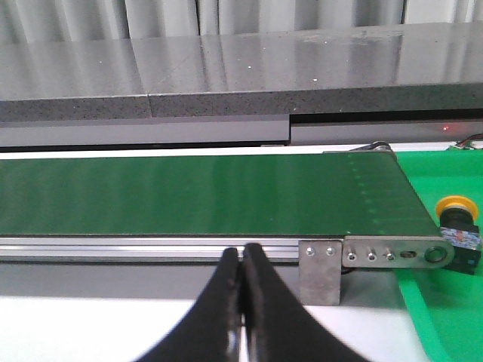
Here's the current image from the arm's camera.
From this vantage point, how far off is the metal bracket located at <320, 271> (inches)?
about 11.9 inches

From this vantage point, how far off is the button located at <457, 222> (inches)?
about 14.0 inches

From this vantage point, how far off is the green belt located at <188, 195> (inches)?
about 14.0 inches

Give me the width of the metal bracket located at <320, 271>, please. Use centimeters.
about 3.4 centimeters

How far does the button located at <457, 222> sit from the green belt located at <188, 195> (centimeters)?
about 25.7 centimeters

